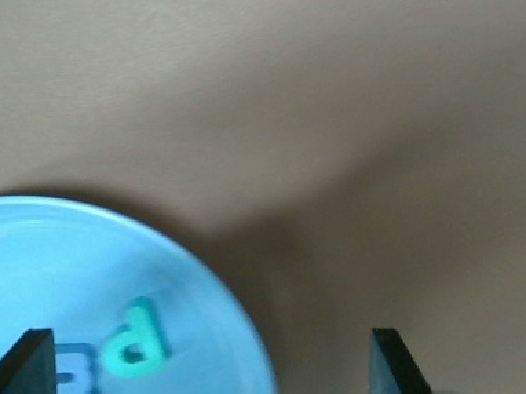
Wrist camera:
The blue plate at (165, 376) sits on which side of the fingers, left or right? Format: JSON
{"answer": "left"}
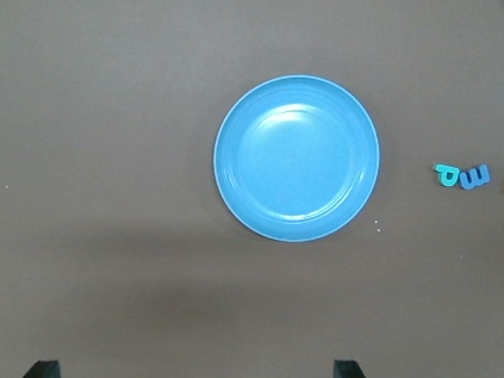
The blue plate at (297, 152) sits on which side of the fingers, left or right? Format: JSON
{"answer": "right"}
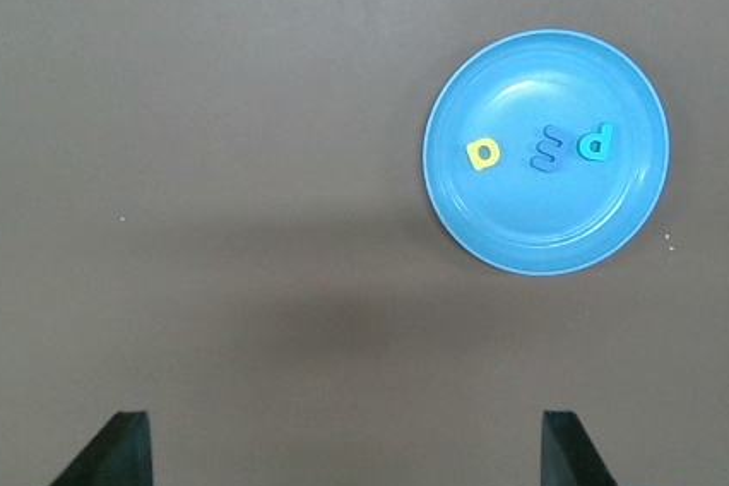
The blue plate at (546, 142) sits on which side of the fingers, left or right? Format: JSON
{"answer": "right"}
